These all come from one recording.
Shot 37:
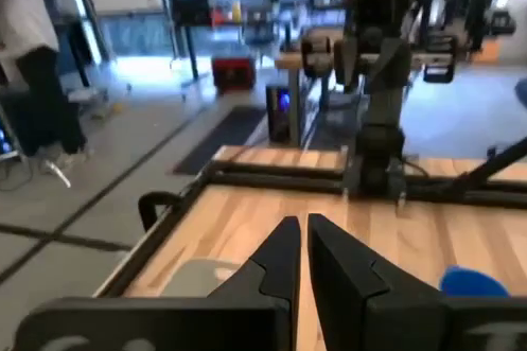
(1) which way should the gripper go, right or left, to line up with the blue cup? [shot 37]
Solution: Right.
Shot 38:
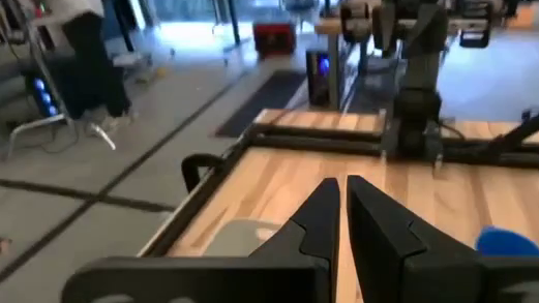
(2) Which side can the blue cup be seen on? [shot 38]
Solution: Right.
